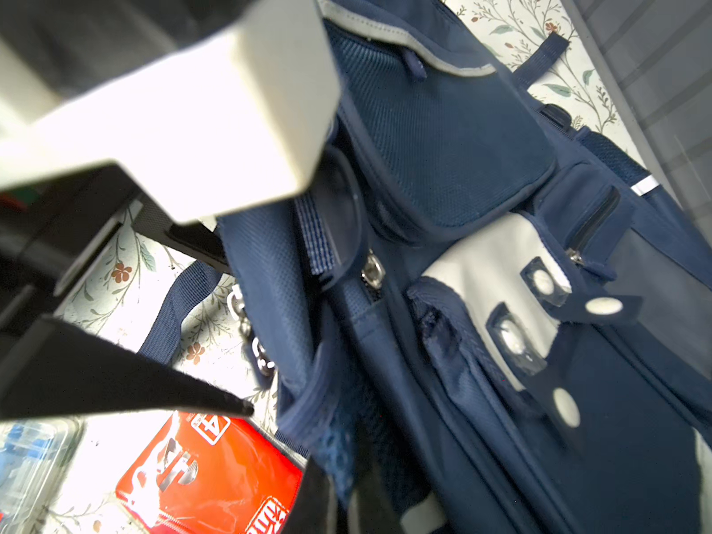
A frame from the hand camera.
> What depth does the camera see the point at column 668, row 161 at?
Its depth is about 35.6 centimeters.
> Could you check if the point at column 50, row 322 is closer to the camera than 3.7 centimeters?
No.
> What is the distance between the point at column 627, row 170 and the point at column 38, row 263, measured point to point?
Roughly 39.7 centimeters in a straight line.
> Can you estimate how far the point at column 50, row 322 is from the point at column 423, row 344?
approx 10.9 centimeters
